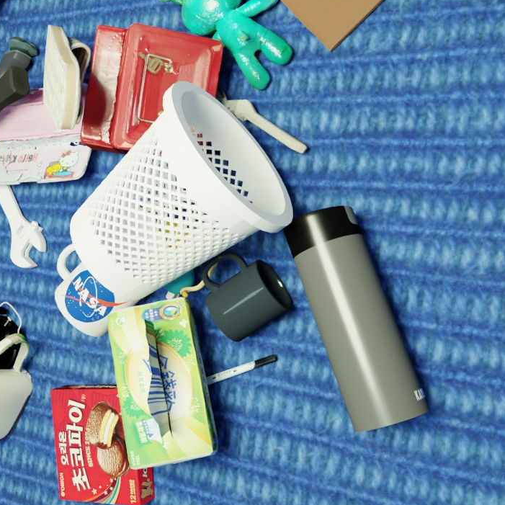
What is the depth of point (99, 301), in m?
0.853
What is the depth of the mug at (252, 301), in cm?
79.9
